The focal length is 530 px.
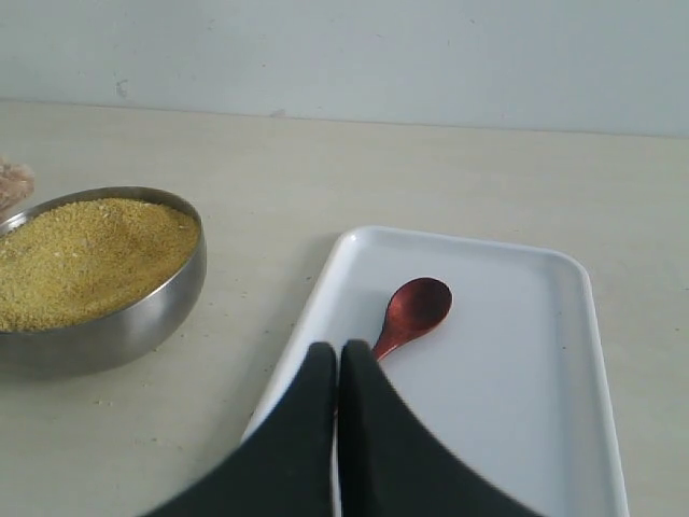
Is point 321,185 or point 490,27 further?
point 490,27

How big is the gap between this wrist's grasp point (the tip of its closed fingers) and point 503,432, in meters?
0.222

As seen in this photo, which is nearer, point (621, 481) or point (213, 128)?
point (621, 481)

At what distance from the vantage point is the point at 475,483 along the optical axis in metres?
0.066

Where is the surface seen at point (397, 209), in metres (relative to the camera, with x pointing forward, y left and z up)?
(0.503, -0.051, 0.026)

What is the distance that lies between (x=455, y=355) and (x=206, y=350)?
16.7 cm

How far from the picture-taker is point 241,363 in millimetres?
348

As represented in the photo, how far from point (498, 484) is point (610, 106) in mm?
492

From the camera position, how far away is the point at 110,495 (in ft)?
0.902

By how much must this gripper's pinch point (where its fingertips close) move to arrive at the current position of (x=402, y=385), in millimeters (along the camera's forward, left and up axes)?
(213, -37, -61)

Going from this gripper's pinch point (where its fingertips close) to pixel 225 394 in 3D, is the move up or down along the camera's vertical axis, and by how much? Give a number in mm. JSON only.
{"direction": "down", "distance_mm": 65}

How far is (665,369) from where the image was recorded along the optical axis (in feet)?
1.135

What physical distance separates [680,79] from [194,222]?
0.543 meters

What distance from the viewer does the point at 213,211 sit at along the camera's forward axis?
497 mm

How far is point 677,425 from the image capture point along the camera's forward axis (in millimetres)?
311

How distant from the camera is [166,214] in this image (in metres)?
0.375

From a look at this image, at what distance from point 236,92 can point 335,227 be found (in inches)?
11.78

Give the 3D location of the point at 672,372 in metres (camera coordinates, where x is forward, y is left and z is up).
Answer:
(0.344, -0.211, -0.087)

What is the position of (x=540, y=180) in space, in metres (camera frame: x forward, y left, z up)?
(0.550, -0.203, 0.058)

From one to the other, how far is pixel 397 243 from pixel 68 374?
262mm

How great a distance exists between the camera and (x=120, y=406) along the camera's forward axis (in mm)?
320

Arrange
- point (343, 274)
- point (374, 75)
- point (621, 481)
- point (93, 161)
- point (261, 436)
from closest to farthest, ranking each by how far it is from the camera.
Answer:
point (261, 436)
point (621, 481)
point (343, 274)
point (93, 161)
point (374, 75)

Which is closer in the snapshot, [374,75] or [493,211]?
[493,211]

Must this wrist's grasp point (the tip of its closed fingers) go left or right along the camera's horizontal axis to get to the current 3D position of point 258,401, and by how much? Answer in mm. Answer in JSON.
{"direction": "left", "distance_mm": 51}

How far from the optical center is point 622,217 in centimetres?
49.4

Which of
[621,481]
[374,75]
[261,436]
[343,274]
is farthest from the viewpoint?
[374,75]

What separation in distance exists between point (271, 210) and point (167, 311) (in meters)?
0.200
